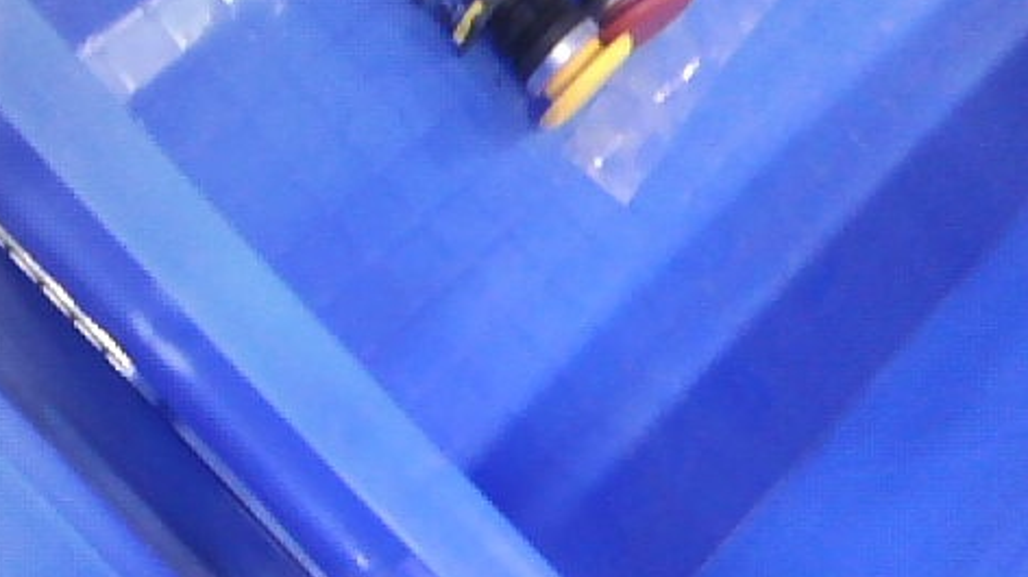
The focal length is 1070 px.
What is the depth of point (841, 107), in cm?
40.5
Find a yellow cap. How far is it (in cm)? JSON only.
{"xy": [586, 83], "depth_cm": 35.6}
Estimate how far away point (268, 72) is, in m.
0.347
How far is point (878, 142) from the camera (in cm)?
40.7
